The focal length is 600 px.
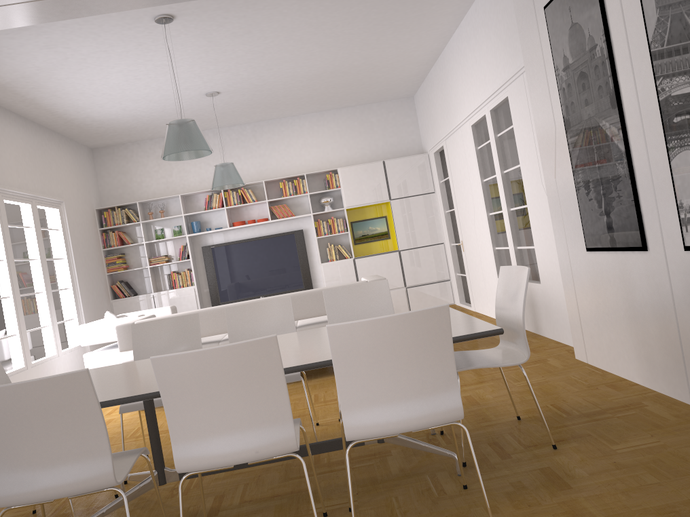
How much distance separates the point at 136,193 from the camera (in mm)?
9821

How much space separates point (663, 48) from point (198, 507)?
3340 mm

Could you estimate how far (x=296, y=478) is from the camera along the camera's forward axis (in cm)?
332

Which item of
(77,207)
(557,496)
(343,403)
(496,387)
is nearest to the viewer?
(343,403)

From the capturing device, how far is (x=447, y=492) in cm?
282

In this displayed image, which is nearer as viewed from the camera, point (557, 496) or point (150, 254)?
point (557, 496)

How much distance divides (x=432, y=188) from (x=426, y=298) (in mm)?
1773

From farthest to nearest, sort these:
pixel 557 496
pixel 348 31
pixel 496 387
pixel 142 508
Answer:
pixel 348 31, pixel 496 387, pixel 142 508, pixel 557 496

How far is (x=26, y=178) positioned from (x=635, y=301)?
266 inches

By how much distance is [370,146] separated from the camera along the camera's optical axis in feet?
32.8

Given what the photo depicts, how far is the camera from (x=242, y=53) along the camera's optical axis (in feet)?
21.6

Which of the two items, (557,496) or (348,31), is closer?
(557,496)

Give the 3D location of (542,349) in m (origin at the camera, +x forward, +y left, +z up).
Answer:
(5.42, -1.78, -0.81)

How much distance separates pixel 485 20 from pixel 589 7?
8.14ft

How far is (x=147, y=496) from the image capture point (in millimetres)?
3453

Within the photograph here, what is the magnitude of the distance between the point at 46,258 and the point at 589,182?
644 centimetres

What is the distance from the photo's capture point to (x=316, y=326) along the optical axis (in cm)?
581

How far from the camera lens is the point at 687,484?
2494 mm

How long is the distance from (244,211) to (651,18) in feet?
24.6

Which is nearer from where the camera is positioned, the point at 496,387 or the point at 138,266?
the point at 496,387

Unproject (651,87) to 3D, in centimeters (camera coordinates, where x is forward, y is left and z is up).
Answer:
(320, -164, 92)

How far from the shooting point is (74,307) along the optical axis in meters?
8.10

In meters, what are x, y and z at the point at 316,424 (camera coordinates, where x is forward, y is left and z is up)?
(4.30, 0.20, -1.18)
